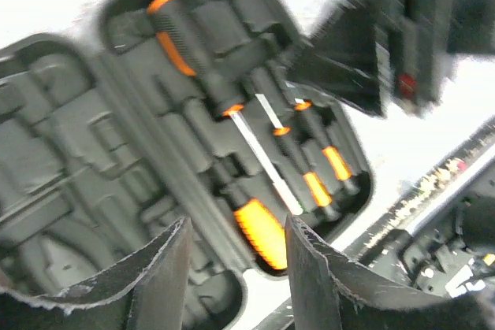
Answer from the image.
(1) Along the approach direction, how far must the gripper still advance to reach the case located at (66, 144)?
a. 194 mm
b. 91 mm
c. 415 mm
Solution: b. 91 mm
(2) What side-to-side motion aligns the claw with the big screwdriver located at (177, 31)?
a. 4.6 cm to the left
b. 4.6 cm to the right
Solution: a. 4.6 cm to the left
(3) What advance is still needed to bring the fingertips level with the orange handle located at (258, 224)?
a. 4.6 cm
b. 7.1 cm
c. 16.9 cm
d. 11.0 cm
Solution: b. 7.1 cm
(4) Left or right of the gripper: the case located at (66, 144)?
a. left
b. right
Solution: a. left
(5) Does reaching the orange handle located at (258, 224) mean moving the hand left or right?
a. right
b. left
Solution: a. right
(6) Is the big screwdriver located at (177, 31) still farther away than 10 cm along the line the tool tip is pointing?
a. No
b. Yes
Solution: b. Yes
